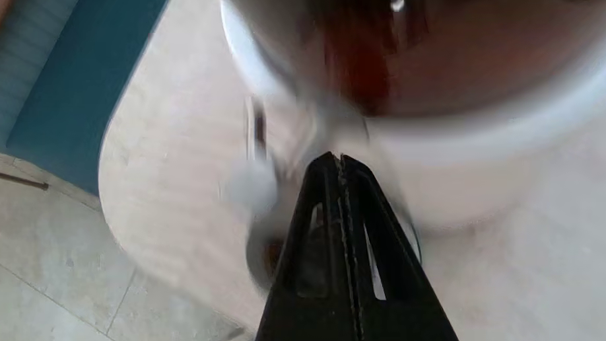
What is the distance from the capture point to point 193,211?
0.489 meters

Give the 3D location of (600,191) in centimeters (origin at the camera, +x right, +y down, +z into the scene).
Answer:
(26.4, 1.9, 37.8)

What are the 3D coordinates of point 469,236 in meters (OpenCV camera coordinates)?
(0.156, 0.062, 0.400)

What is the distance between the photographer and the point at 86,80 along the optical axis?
1062 mm

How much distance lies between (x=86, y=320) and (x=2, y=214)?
2.050 feet

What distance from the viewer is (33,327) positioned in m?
1.491

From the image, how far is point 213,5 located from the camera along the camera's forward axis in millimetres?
549

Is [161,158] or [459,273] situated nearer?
[459,273]

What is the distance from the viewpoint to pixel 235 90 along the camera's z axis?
20.14 inches

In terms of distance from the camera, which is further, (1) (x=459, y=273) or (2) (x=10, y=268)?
(2) (x=10, y=268)

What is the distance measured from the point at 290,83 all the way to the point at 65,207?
1651 mm

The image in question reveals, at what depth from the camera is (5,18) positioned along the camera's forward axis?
0.982 m

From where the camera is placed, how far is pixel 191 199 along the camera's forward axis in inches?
19.43

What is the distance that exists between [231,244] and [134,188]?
15.4 cm

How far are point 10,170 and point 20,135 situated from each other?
2.347ft

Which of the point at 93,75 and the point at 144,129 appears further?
the point at 93,75

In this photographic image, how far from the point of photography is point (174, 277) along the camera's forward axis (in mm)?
474
